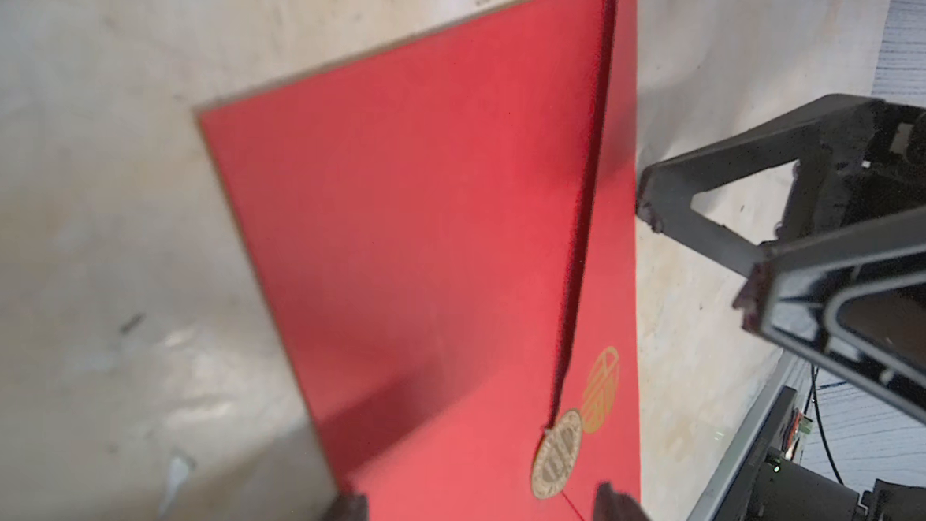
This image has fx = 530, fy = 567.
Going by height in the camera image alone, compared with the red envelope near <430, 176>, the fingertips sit lower.
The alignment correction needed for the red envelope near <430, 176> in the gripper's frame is 6 millimetres left and 52 millimetres up.
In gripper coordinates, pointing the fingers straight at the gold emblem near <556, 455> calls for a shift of 25 millimetres right and 37 millimetres down.
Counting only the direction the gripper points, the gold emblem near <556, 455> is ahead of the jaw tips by 42 millimetres.
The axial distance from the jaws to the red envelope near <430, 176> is 21 millimetres.
